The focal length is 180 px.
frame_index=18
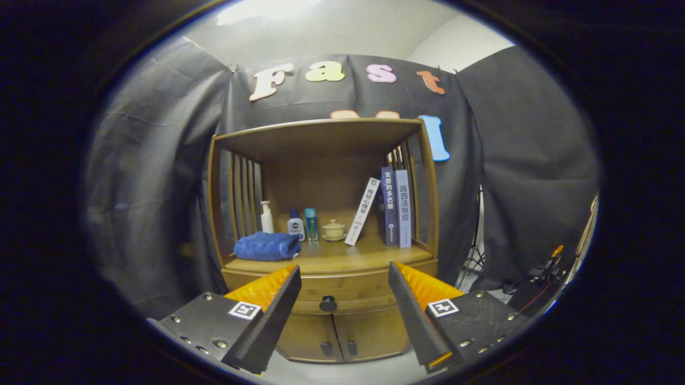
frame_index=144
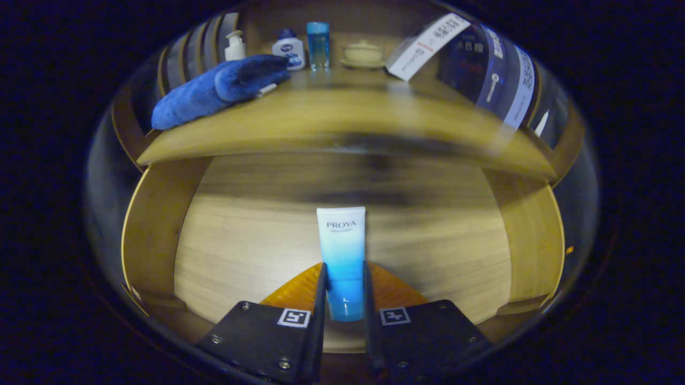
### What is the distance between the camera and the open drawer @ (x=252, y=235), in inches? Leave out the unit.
7.0

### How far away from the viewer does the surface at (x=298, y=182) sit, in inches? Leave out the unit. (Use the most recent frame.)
8.6

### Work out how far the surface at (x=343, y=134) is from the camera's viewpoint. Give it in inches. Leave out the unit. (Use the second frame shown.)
4.1

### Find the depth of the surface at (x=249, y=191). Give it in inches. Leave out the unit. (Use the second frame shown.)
8.2

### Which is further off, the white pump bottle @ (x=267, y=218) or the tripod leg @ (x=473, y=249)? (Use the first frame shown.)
tripod leg

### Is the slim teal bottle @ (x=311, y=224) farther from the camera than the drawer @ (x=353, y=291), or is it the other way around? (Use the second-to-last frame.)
slim teal bottle

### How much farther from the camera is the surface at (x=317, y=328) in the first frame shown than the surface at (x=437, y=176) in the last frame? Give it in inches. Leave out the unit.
4.2

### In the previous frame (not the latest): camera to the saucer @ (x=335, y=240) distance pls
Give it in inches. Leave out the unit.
23.7

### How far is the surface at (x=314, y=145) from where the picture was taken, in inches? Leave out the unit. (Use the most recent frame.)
4.1

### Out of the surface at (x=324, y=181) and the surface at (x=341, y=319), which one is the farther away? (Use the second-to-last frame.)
surface at (x=324, y=181)

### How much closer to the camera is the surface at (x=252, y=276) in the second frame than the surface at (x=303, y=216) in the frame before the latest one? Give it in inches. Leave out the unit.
21.2

